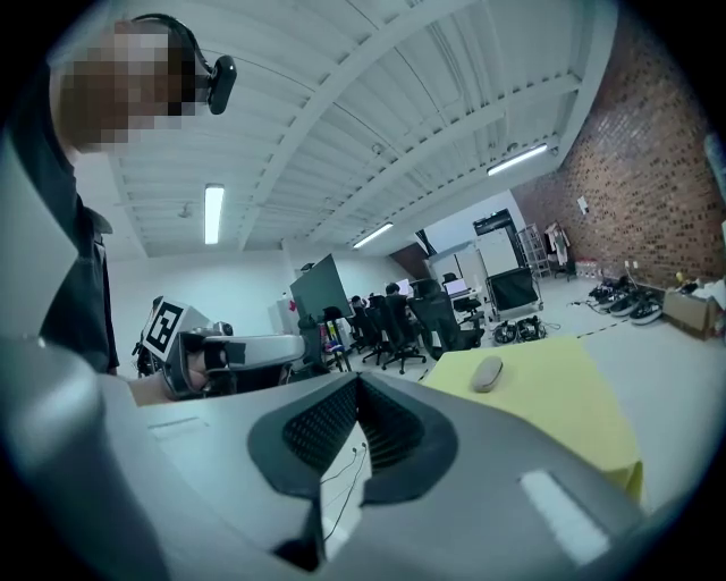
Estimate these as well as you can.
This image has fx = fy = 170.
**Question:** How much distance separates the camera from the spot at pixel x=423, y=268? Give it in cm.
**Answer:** Maybe 484.6 cm.

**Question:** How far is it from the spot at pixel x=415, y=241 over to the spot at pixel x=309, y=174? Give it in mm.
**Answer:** Around 3703 mm, point to point.

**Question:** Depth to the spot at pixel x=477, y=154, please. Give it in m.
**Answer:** I'd say 2.204 m.

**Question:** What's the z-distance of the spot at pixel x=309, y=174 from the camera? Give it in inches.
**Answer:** About 78.5 in from the camera.

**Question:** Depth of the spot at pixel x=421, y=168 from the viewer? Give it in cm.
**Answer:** That's 245.8 cm.

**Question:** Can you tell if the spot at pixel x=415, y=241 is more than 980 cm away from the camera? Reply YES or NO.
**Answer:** NO

